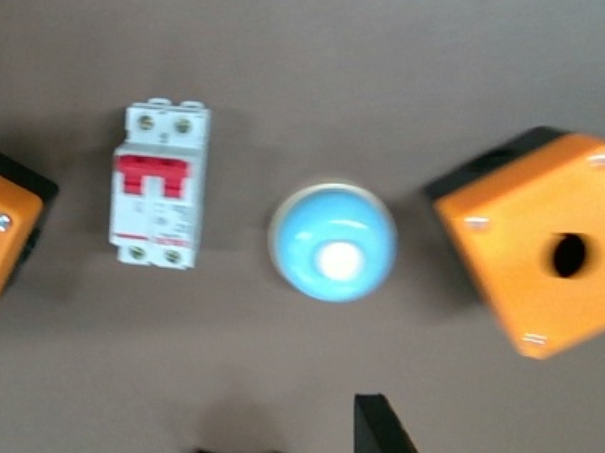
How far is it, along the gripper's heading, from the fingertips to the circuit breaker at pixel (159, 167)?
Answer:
Around 108 mm to go.
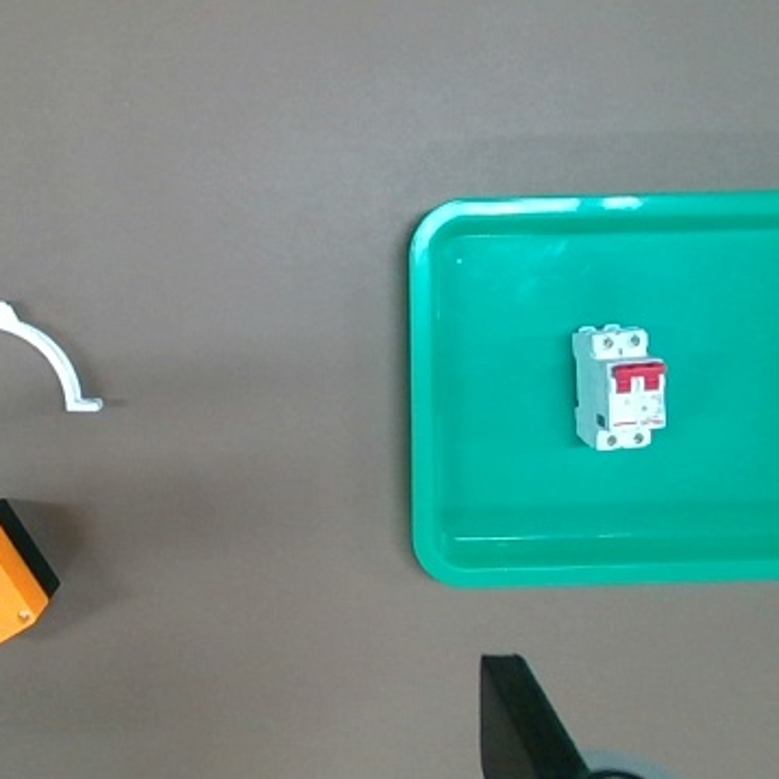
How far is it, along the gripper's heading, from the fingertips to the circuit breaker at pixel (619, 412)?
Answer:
Around 359 mm to go.
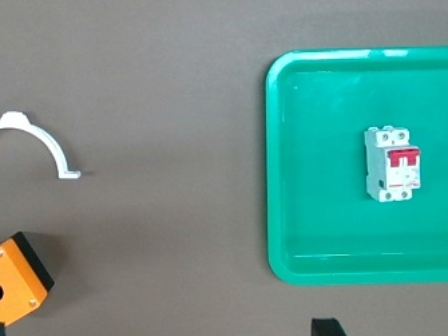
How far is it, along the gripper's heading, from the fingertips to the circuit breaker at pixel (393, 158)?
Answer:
Around 367 mm to go.
